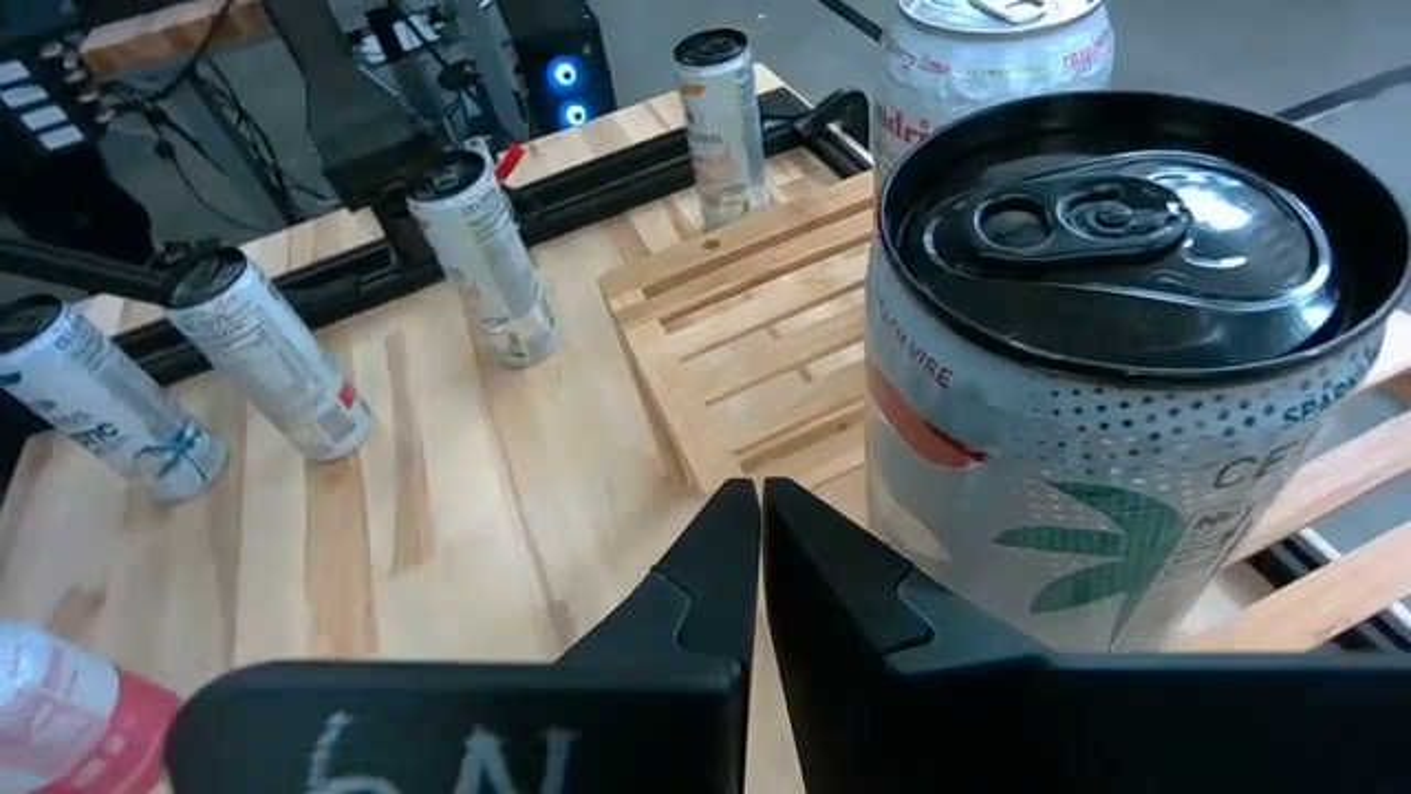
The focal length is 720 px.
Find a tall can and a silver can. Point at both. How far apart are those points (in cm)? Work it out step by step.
Tall can: pixel (228, 307), depth ≈ 41.4 cm
Silver can: pixel (457, 201), depth ≈ 43.7 cm
Offset in the image plane ≈ 14.3 cm
Depth offset = 43.7 − 41.4 = 2.3 cm
Straight-line distance = √(offset in the image plane² + depth offset²) = √(14.3² + 2.3²) = 14.5 cm
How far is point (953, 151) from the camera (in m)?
0.103
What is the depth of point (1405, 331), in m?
0.245
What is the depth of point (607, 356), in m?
0.544
